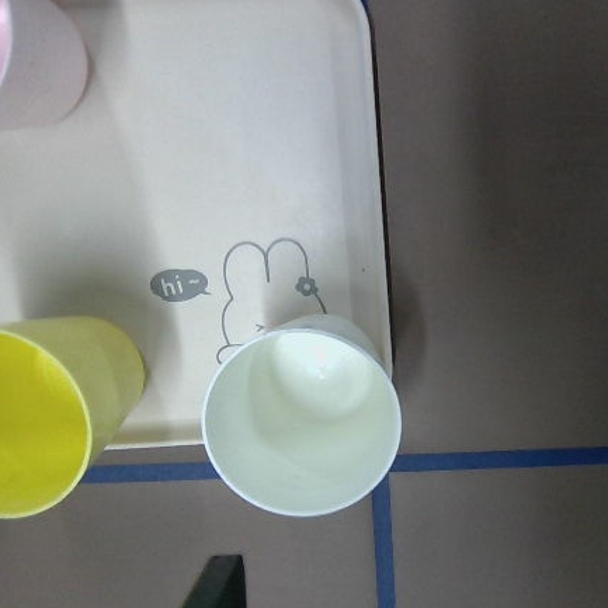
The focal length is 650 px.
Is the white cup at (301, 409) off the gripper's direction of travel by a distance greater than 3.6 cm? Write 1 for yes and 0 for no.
1
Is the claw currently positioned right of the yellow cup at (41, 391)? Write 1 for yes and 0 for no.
1
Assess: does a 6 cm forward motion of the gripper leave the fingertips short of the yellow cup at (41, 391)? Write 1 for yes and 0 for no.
1
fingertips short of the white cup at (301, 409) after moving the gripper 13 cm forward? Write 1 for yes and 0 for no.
1
